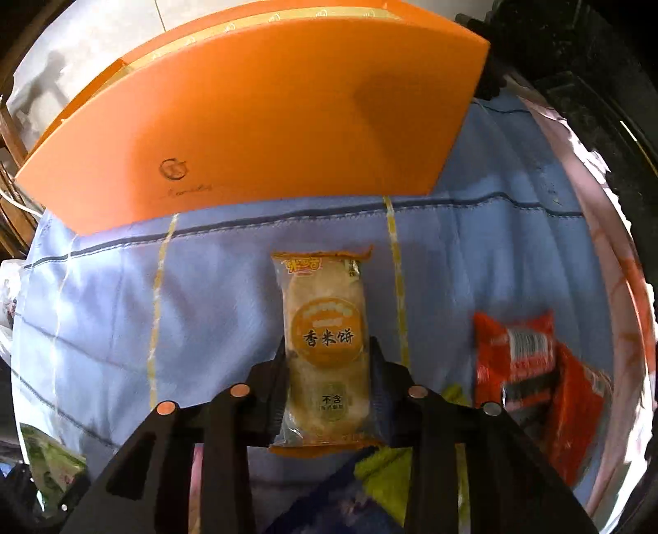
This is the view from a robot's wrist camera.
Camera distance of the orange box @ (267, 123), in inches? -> Estimated at 4.0 inches.
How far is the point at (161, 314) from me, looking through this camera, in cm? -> I'd say 13.3 centimeters.
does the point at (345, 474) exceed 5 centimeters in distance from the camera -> Yes
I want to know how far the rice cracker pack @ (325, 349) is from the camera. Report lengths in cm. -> I'd estimate 9.8 centimeters.
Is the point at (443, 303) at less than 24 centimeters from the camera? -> Yes
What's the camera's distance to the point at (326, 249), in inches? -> Roughly 5.8 inches.
